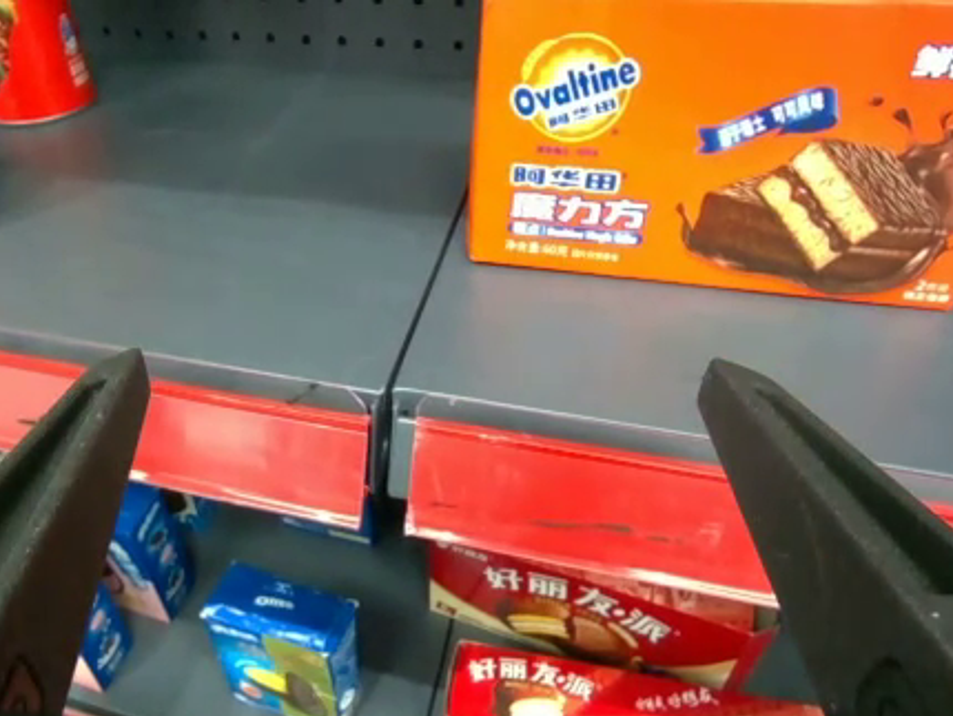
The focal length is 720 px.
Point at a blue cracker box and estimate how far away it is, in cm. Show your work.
Position in the image: (280, 624)
Edge pixels: (209, 623), (357, 671)
Size in pixels = √((357 - 209)² + (671 - 623)²) = 156 px
True size ≈ 11.2 cm
Depth = focal length · true size / size in pixels = 720 · 11.2 / 156 = 51.7 cm
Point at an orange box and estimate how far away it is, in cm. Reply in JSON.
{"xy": [776, 145], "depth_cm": 23.6}
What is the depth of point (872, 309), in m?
0.264
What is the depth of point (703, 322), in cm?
26.4
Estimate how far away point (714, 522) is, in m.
0.220
